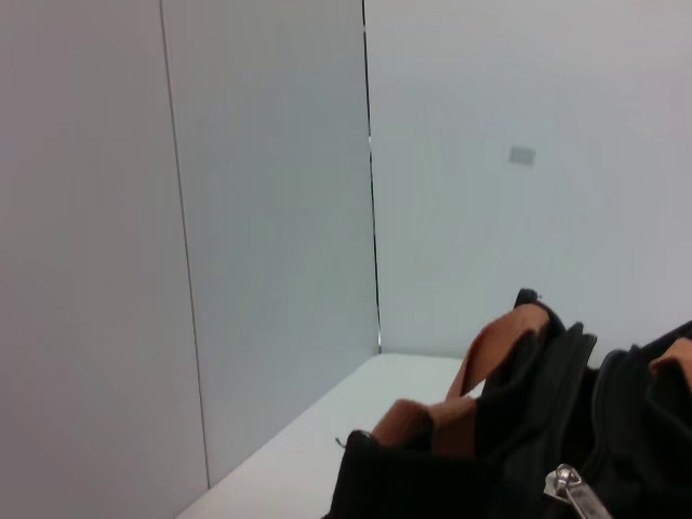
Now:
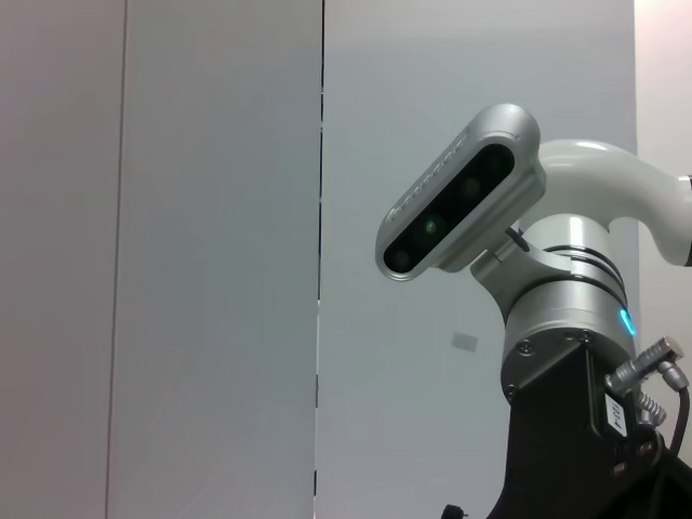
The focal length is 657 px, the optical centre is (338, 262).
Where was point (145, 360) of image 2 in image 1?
[211, 191]
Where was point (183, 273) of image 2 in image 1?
[235, 102]
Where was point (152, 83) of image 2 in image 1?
out of view
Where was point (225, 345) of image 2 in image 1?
[283, 175]
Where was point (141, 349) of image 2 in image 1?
[205, 181]
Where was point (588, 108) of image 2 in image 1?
out of view
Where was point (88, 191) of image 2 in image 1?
[132, 18]
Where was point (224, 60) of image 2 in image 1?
out of view
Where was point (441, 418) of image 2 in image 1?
[499, 234]
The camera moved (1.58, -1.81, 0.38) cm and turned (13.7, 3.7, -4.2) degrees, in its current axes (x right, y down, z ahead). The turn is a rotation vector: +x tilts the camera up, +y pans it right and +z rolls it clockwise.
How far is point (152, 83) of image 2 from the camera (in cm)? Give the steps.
Match in image 1: out of view, so can't triangulate
Estimated depth ~ 59.0 cm
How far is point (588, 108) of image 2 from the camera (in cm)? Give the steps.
Match in image 1: out of view, so can't triangulate
Estimated depth ~ 81.2 cm
